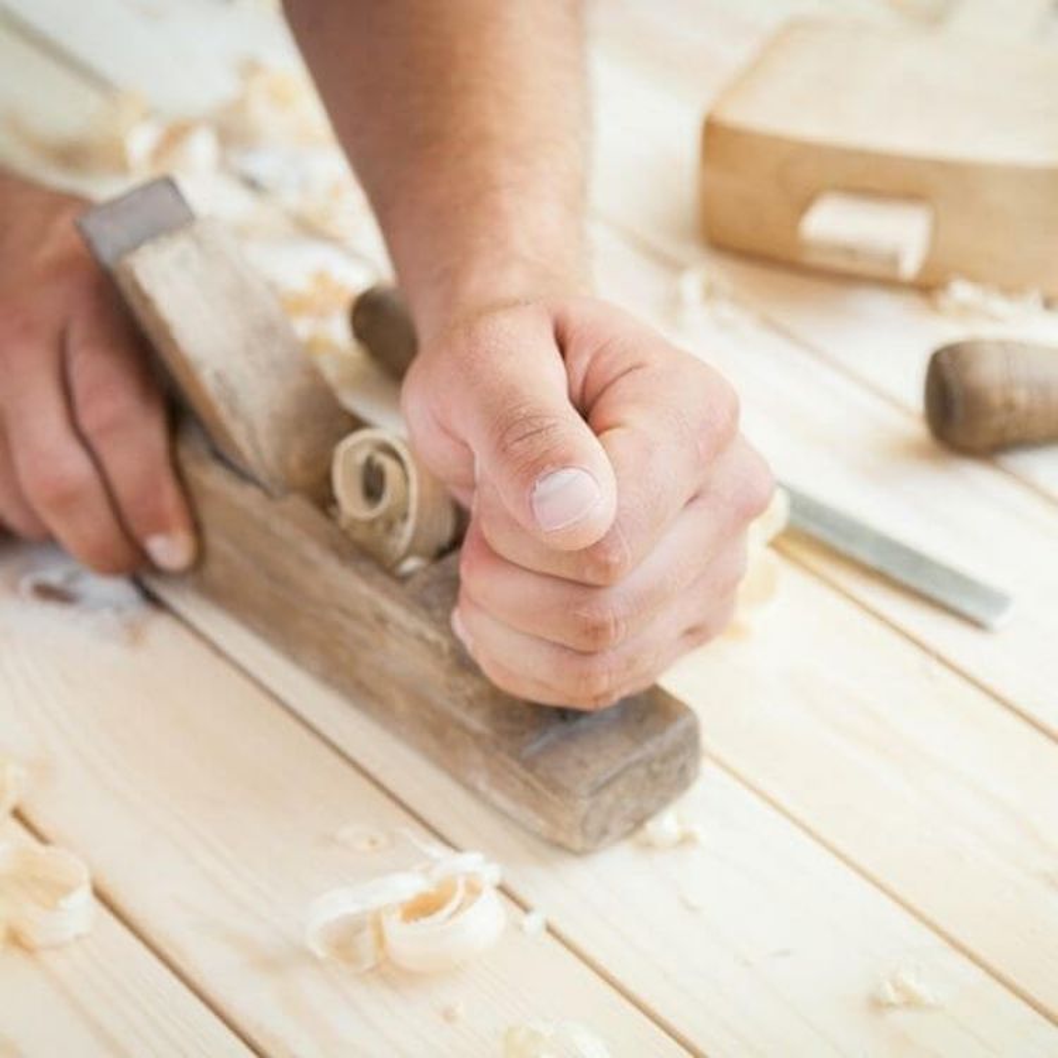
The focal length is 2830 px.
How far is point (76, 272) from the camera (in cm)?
79.1
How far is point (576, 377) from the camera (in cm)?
68.8
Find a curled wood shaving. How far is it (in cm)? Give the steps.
Pixel: (412, 916)
Edges: (306, 938), (500, 900)
Apparent span = √((500 − 306)² + (938 − 900)²) = 198 px
Actual span ≈ 4.8 cm
Depth = focal length × actual span ÷ apparent span = 2830 × 4.8 ÷ 198 = 68.6 cm
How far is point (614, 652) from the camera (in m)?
0.68
